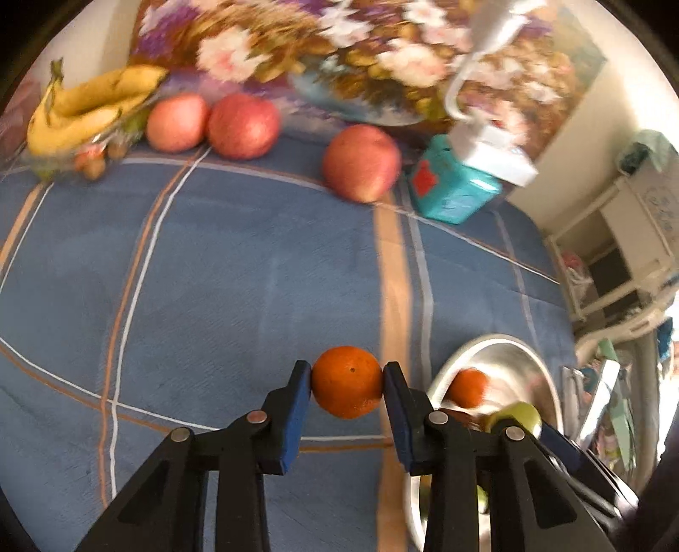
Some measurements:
At which pixel can you see a steel bowl, and how far away, in meters?
(501, 344), 0.213 m
